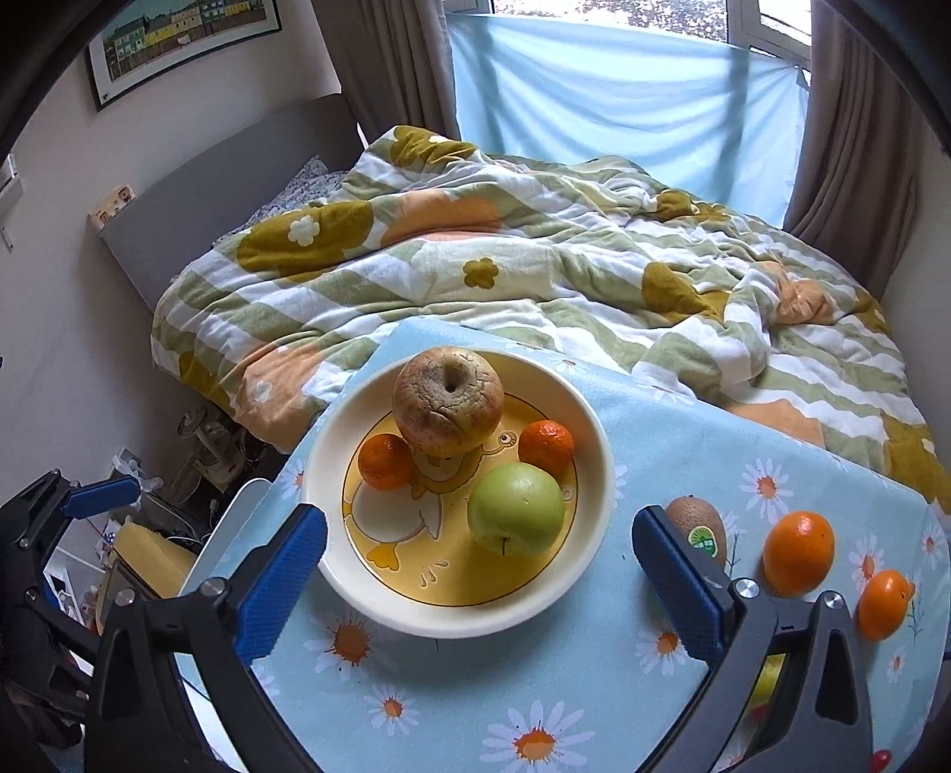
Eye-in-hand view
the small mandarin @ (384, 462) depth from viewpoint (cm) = 22
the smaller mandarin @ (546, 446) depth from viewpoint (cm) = 22
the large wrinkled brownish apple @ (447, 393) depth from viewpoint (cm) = 22
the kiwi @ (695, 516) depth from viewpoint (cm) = 18
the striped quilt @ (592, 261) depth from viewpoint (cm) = 62
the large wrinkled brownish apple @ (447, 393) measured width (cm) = 7
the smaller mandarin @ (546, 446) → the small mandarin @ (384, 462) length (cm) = 10
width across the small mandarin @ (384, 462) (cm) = 4
